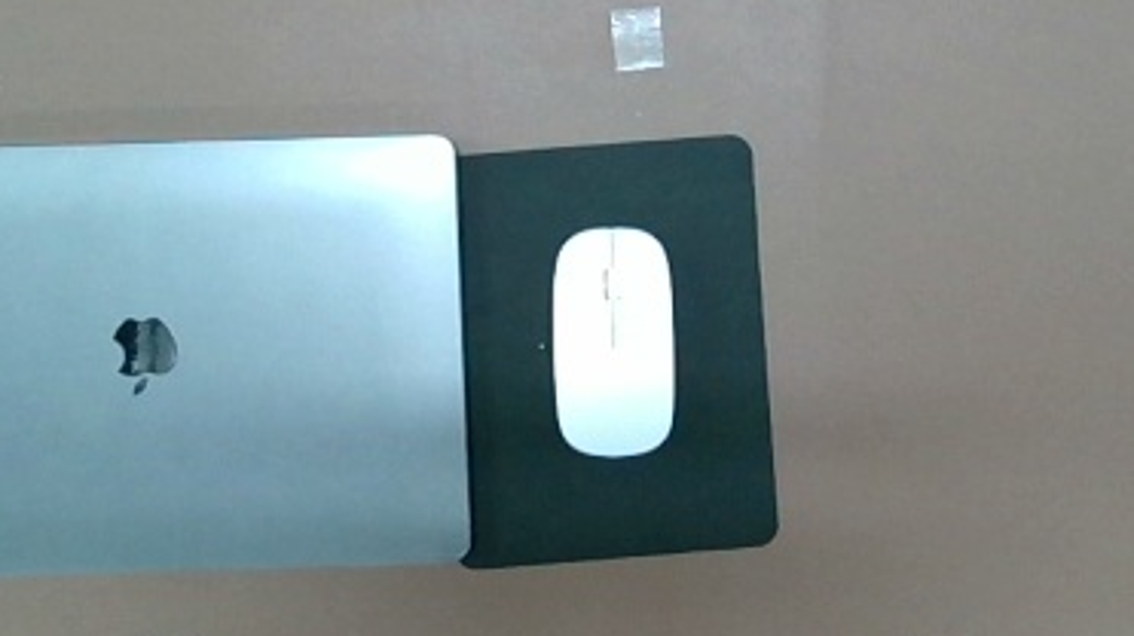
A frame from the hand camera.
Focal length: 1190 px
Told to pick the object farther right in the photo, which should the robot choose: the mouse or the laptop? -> The mouse.
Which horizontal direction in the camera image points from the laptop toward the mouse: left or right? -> Right.
